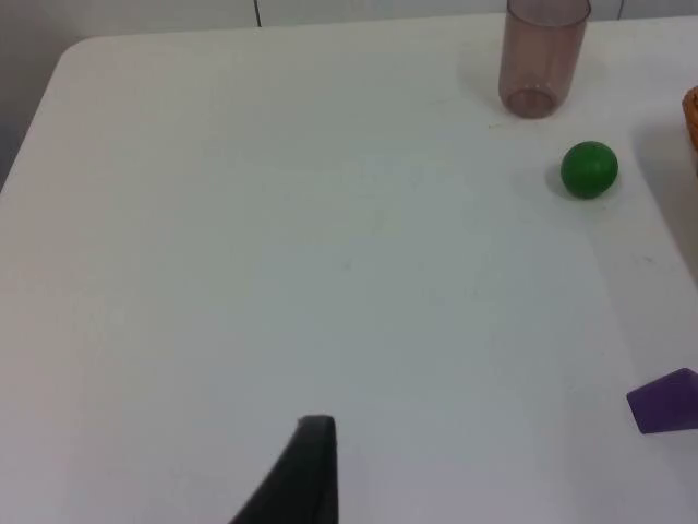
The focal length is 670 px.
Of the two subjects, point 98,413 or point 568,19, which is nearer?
point 98,413

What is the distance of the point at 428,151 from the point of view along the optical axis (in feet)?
1.974

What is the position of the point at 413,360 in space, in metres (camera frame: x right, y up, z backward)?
(0.041, -0.059, -0.457)

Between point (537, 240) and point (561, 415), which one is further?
point (537, 240)

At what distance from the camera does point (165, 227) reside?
1.802 ft

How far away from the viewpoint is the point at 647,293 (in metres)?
0.488

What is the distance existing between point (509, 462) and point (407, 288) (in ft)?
0.485

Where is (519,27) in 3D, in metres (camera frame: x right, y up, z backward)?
(0.138, 0.204, -0.558)

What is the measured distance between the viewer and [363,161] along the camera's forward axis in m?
0.596

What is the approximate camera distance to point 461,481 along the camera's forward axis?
0.400m

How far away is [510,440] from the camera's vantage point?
41.6cm

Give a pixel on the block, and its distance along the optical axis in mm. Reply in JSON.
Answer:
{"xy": [665, 401], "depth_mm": 411}

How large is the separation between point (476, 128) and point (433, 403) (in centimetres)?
29.3

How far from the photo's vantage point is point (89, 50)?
0.732 m

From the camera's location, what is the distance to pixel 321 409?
0.435m

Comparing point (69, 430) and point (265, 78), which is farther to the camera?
point (265, 78)

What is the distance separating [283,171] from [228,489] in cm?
28.8

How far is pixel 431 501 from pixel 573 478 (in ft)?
0.281
